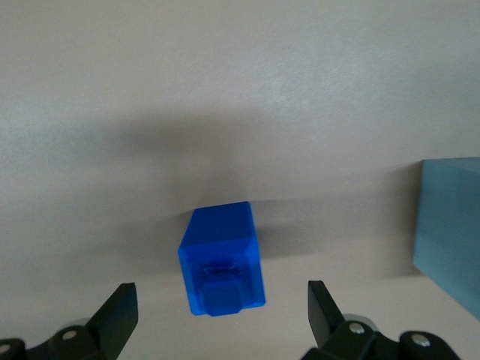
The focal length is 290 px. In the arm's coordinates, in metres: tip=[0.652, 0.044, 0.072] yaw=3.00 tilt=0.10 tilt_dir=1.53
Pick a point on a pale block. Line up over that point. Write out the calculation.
Pale block: pixel (450, 226)
Where the gripper would land: (225, 279)
Offset right in the image ≈ 0.150 m
Offset up in the image ≈ 0.010 m
Image right, in the arm's axes = (cos(yaw), sin(yaw)) = (cos(3.00), sin(3.00)) = (-0.990, 0.141)
Image up, in the arm's axes = (-sin(yaw), cos(yaw)) = (-0.141, -0.990)
Move = offset right × image right + offset up × image up = 0.150 × (-0.990, 0.141) + 0.010 × (-0.141, -0.990) = (-0.150, 0.011) m
New position = tip + move = (0.652, 0.044) + (-0.150, 0.011) = (0.502, 0.055) m
Length of the move = √((-0.150)² + 0.011²) = 0.150 m
Lined up already (within 0.02 m)? 0.150 ≥ 0.02, so no
